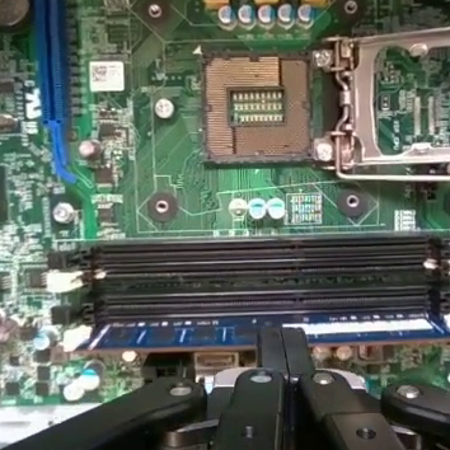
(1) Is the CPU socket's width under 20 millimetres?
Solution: no
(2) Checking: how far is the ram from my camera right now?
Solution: ~185 millimetres
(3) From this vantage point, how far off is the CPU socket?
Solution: ~194 millimetres
